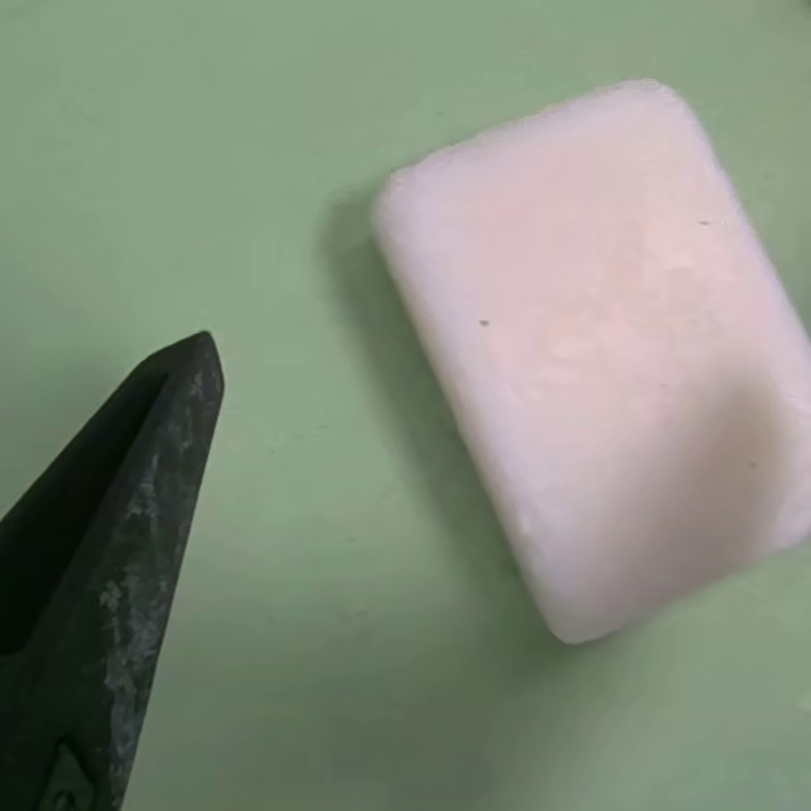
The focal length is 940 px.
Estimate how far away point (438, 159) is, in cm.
15.8
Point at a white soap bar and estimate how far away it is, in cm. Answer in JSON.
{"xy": [654, 425], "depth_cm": 15.2}
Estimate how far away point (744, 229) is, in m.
0.16
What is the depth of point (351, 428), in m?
0.18
